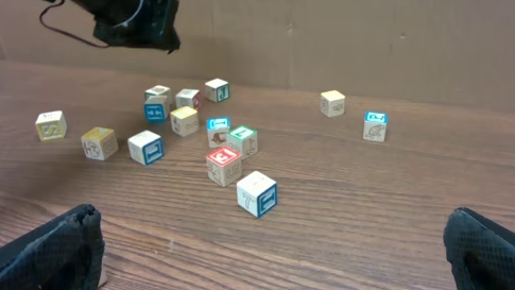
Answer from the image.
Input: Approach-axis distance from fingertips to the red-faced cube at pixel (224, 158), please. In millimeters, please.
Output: Moving straight along its axis, the tool tip reaches the level of the red-faced cube at pixel (224, 158) after 261mm.
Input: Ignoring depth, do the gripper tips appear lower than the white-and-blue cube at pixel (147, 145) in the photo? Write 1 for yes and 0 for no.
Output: 1.
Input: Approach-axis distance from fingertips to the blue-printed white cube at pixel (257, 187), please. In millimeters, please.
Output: Moving straight along its axis, the tool tip reaches the level of the blue-printed white cube at pixel (257, 187) after 209mm.
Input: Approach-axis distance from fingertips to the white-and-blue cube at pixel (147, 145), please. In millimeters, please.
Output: Moving straight along its axis, the tool tip reaches the level of the white-and-blue cube at pixel (147, 145) after 292mm.
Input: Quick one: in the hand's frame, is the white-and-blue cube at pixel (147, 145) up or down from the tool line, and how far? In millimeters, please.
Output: For the arm to point straight at the white-and-blue cube at pixel (147, 145), its up/down shift in the tool frame is 160mm down.
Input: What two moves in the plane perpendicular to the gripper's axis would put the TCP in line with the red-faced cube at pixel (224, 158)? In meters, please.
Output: The sideways and vertical offset from the gripper's axis to the red-faced cube at pixel (224, 158) is 0.07m to the left and 0.16m down.
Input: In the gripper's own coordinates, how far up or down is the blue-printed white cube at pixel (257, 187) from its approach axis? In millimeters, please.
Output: The up/down move of the end effector in its own frame that lines it up with the blue-printed white cube at pixel (257, 187) is 158mm down.
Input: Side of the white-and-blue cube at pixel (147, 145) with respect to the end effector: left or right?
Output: The white-and-blue cube at pixel (147, 145) lies to the gripper's left.
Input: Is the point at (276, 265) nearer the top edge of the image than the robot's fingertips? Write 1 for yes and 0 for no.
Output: 0.
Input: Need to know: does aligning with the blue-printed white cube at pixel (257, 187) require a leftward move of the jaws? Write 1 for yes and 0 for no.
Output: 1
